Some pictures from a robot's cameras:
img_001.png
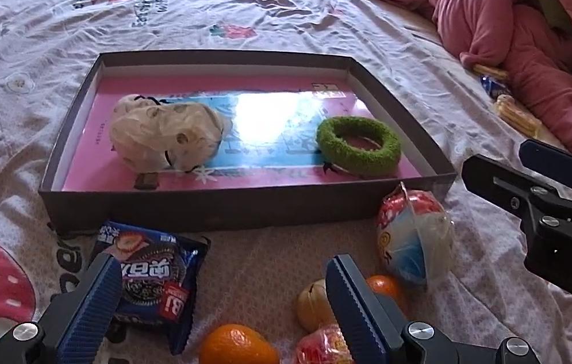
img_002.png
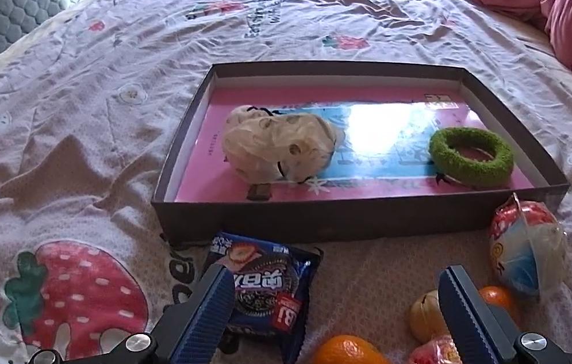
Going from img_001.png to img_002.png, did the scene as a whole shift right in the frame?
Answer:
Yes.
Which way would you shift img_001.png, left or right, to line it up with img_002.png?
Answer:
Right.
